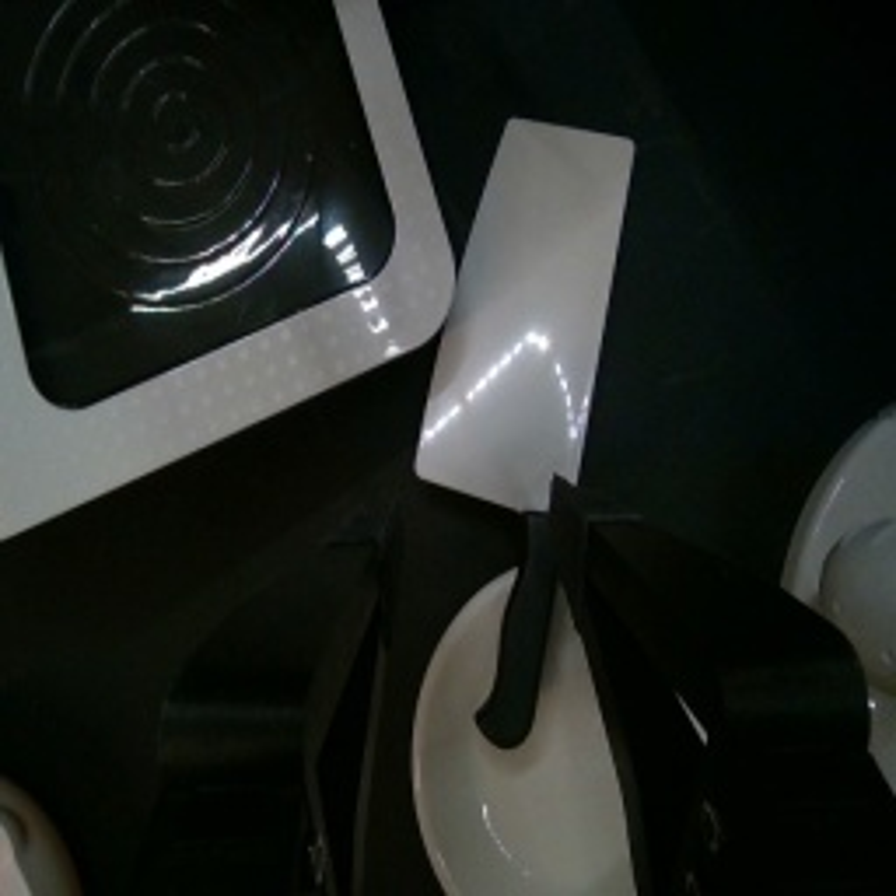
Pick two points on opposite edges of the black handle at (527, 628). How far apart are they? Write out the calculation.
True size ≈ 1.3 cm
Opposite edges: (507, 623), (547, 633)
Size in pixels = sqrt((547 - 507)^2 + (633 - 623)^2) = 41 px
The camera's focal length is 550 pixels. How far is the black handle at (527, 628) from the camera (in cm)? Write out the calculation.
Depth = focal length * true size / size in pixels = 550 * 1.3 / 41 = 17.4 cm
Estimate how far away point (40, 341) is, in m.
0.174
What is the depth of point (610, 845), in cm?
16.8
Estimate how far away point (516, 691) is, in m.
0.169
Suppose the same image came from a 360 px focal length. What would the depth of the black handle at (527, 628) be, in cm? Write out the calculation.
Depth = focal length * true size / size in pixels = 360 * 1.3 / 41 = 11.4 cm
